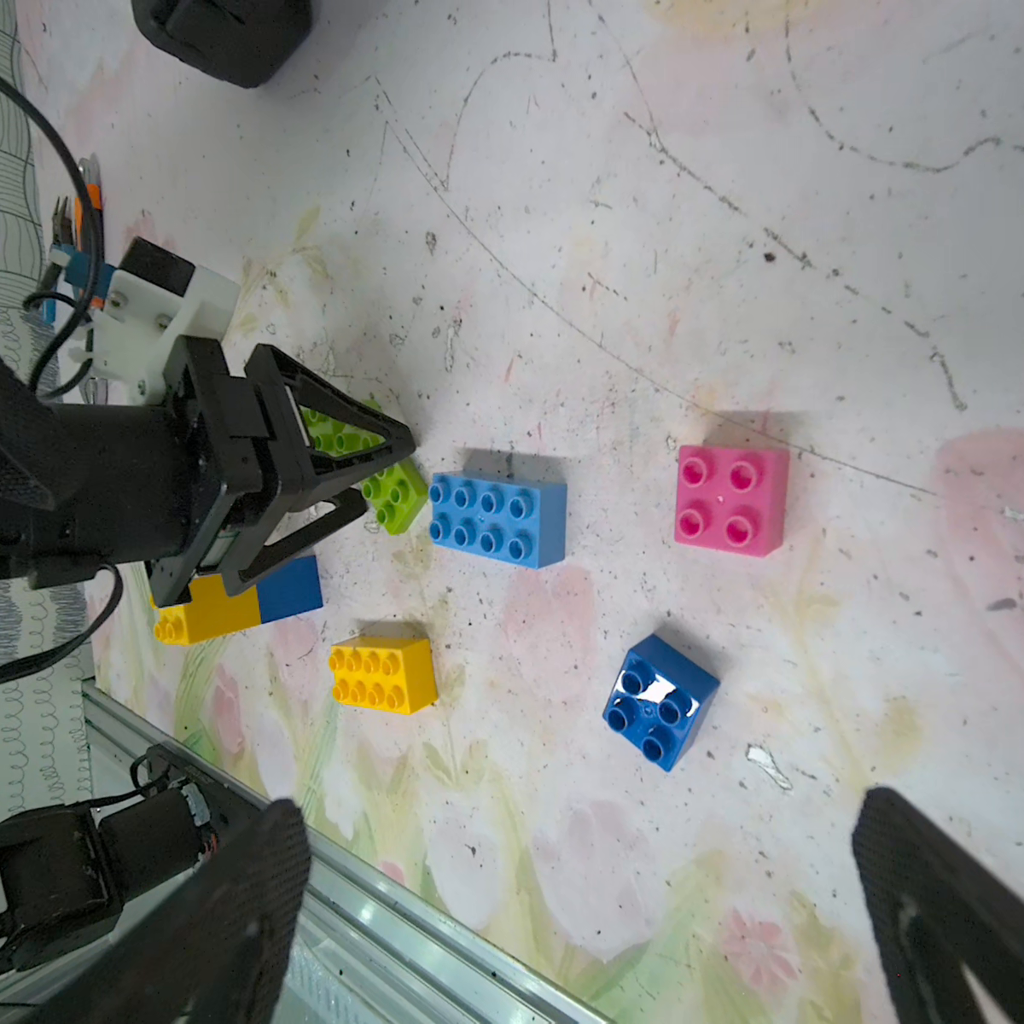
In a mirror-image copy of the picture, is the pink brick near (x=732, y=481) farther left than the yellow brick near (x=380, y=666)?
Yes.
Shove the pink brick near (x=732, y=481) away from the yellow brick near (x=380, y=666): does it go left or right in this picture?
Right.
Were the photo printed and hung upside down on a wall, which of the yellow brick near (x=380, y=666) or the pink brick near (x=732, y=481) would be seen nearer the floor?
The pink brick.
